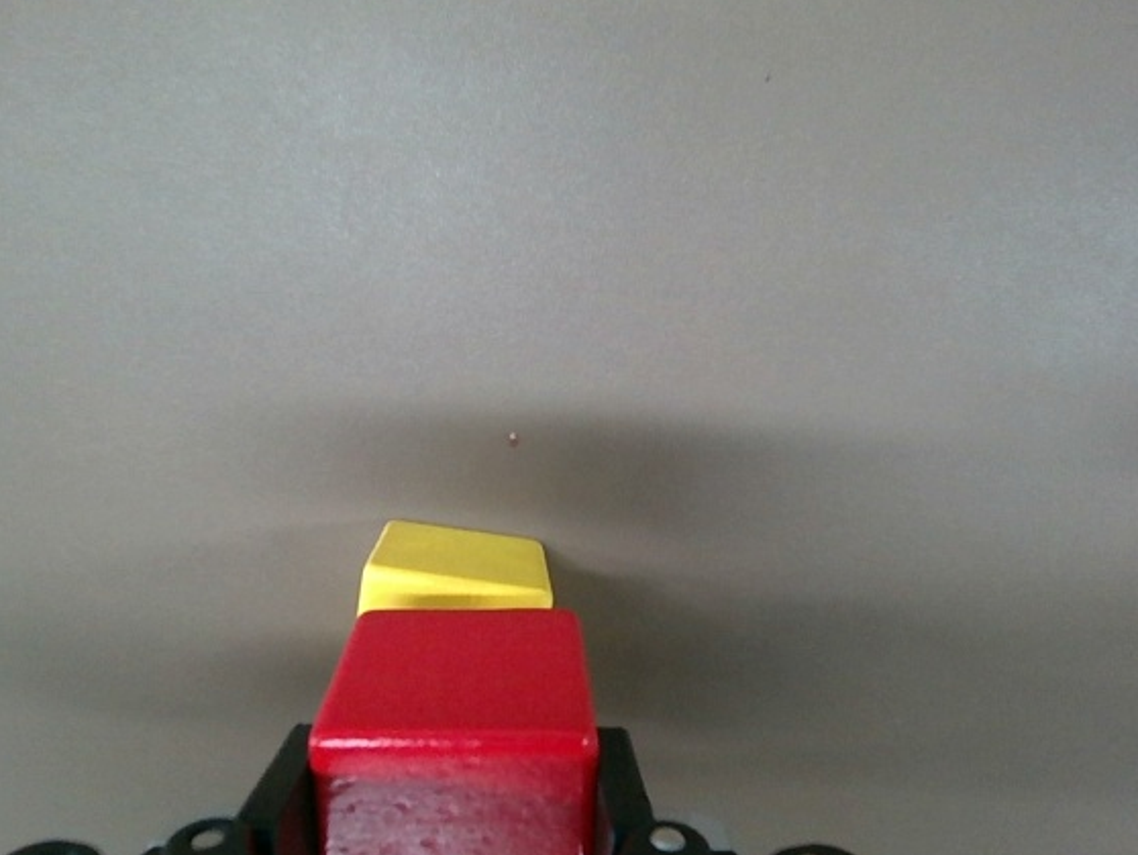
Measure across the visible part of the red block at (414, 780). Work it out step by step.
Physical size ≈ 4.9 cm
Opposite edges: (317, 780), (594, 780)
Size in pixels = 594 − 317 = 277 px
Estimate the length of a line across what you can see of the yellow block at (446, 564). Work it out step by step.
Physical size ≈ 5.4 cm
Opposite edges: (366, 567), (546, 561)
Size in pixels = √((546 − 366)² + (567 − 561)²) = 180 px
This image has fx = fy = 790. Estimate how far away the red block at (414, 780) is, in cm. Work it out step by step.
Distance = focal length × physical size ÷ size in pixels = 790 × 4.9 ÷ 277 = 14.0 cm
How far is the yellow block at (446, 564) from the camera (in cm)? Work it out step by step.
Distance = focal length × physical size ÷ size in pixels = 790 × 5.4 ÷ 180 = 23.7 cm
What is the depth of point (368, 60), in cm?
22.5
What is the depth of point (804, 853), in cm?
10.8
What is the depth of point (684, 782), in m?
0.272
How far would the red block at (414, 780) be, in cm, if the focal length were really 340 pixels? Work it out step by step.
Distance = focal length × physical size ÷ size in pixels = 340 × 4.9 ÷ 277 = 6.0 cm
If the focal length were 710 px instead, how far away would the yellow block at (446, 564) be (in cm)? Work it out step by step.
Distance = focal length × physical size ÷ size in pixels = 710 × 5.4 ÷ 180 = 21.3 cm
